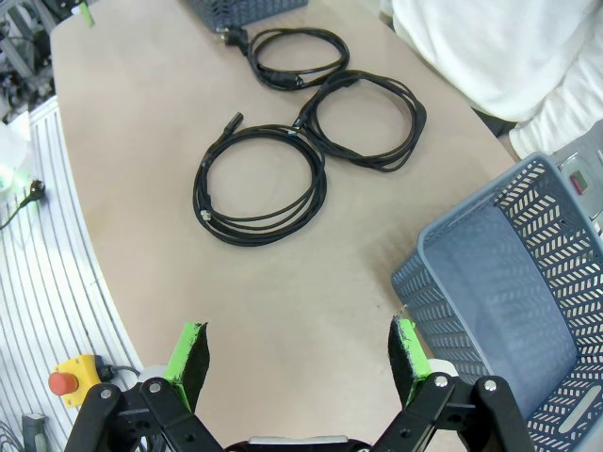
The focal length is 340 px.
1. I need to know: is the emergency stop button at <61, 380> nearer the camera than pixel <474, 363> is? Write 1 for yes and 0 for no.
0
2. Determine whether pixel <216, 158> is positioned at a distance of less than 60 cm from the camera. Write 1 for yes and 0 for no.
1
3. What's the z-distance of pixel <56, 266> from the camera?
52.6 cm
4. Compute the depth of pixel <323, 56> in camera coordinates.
50.5 cm
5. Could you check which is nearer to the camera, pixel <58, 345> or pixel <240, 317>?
pixel <240, 317>
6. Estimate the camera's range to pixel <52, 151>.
60.4 cm
